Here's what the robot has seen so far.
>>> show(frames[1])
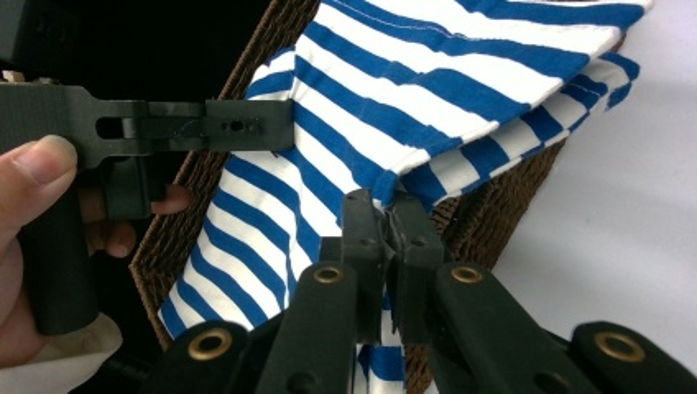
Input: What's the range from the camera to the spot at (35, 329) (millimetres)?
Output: 155
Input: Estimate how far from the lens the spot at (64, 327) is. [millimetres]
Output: 158
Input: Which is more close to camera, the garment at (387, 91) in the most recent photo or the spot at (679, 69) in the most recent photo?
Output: garment at (387, 91) in the most recent photo
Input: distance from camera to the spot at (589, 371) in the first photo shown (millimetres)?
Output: 52
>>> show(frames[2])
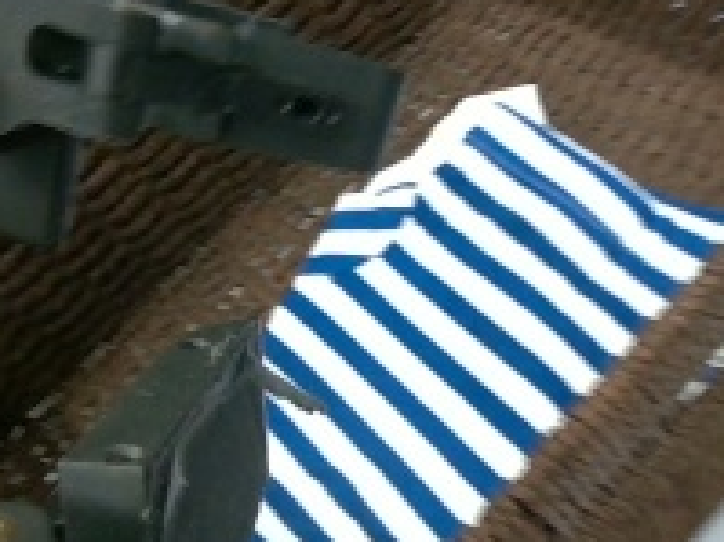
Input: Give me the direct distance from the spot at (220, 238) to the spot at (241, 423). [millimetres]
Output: 313
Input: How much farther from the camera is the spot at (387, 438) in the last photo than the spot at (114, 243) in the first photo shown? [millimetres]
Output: 88
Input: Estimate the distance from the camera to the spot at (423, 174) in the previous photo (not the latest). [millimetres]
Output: 115
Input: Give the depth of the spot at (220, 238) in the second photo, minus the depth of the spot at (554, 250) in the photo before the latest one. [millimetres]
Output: 164
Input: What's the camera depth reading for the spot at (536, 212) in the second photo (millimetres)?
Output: 281
